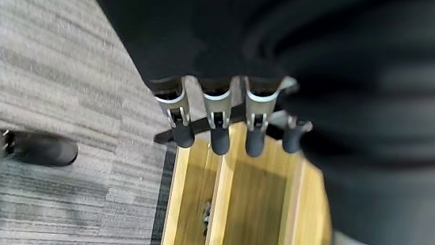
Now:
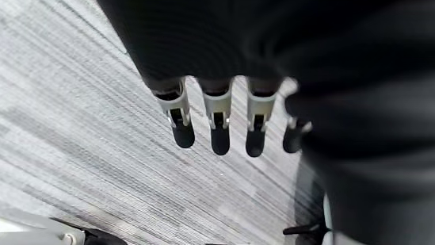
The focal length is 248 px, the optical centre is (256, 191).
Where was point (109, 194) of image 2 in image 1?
[27, 89]
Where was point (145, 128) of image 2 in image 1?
[42, 3]
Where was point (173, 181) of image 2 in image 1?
[97, 68]
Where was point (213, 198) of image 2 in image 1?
hidden
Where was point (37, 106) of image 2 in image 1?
out of view
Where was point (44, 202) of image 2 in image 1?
out of view
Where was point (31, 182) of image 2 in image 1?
out of view
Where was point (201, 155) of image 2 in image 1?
hidden
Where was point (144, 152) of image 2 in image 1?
[51, 35]
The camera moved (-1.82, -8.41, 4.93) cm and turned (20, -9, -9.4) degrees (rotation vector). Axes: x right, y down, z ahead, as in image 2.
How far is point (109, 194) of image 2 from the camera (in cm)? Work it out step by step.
In image 1: (27, 89)
Lens distortion: small
Without the rotation = (27, 89) rotated by (-20, 9, 9.4) degrees = (115, 160)
Shift in y = 160 - 194 = -34 px
Pixels from centre = 160 - 191 = -31 px
Depth = (focal length * move down - pixels from centre * move ahead) / shift = (248 * (-8.41) - (-31) * 4.93) / (-34) = (-2085.68 - (-152.83)) / (-34) = -1932.85 / (-34) = 56.8 cm
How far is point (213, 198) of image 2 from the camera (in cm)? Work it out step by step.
In image 1: hidden, so can't triangulate
Depth by eye ≈ 73.6 cm
